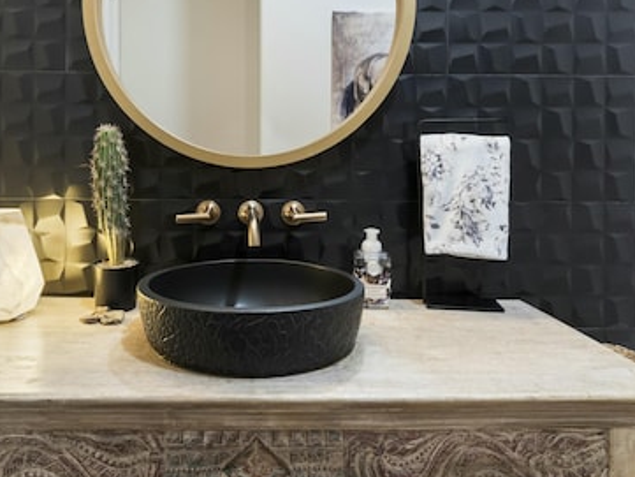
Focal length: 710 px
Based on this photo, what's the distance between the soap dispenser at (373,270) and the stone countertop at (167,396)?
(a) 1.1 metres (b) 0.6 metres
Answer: (b)
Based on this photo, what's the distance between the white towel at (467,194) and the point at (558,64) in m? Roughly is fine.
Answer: 0.4 metres
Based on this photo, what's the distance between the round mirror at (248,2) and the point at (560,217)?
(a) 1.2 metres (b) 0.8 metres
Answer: (b)
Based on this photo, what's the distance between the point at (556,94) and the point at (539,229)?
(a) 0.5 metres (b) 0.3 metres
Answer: (b)
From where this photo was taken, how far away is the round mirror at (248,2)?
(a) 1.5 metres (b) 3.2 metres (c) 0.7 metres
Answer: (a)
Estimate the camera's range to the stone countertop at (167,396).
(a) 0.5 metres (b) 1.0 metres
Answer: (b)
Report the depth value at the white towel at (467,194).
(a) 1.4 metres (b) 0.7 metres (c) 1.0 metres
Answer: (a)
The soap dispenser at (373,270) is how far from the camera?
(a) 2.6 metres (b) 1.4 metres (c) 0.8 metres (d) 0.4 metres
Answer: (b)
